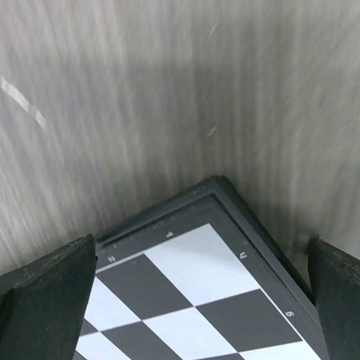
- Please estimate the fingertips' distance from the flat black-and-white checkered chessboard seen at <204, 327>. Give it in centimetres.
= 5.5
